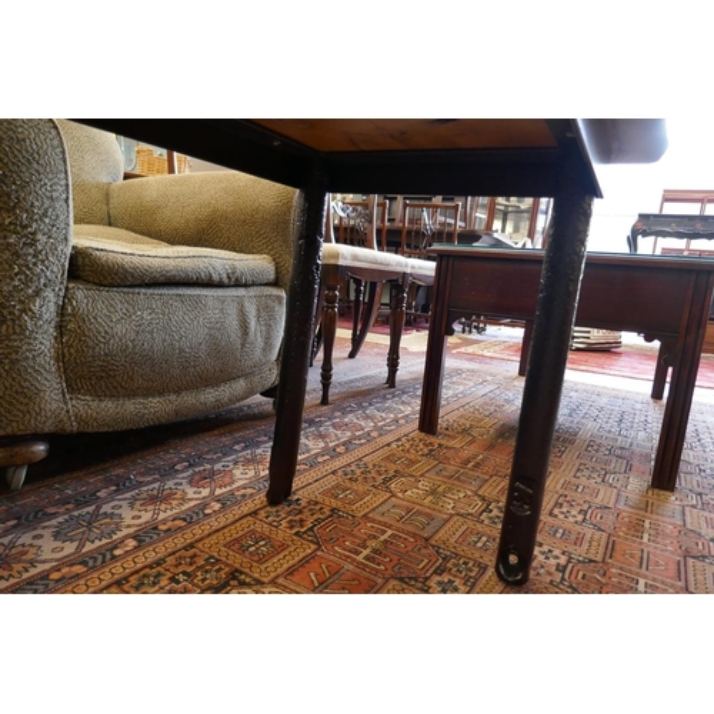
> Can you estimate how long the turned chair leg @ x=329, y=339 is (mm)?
It's about 391 millimeters long.
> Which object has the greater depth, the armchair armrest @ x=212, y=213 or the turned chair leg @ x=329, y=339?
The turned chair leg is farther.
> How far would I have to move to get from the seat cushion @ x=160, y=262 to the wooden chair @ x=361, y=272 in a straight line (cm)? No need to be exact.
That's roughly 95 centimeters.
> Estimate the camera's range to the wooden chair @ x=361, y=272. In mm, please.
The depth is 2482 millimeters.
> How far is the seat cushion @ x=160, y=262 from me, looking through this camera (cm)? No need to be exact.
Estimated at 166 centimeters.
